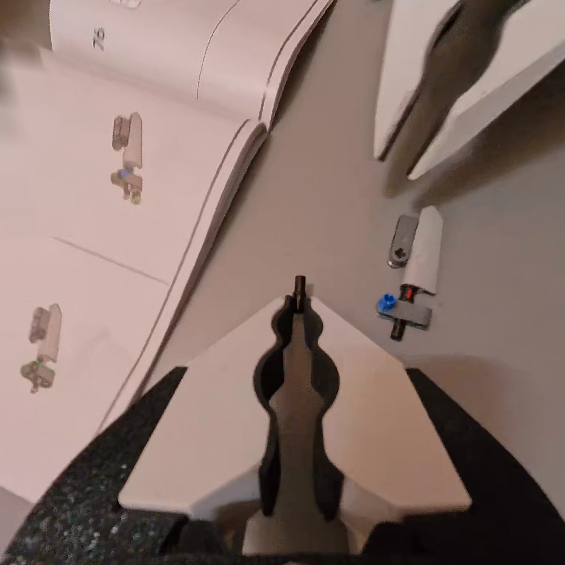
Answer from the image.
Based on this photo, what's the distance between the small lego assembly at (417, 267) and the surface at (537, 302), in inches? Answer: 2.1 inches.
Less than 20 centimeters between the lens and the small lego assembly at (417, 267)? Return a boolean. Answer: True
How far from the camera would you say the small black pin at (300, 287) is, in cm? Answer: 15.8 centimeters.
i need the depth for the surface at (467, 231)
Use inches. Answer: 6.6 inches.
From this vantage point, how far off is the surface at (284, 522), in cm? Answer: 13.1 centimeters.
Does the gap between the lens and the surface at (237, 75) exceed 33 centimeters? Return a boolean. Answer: False
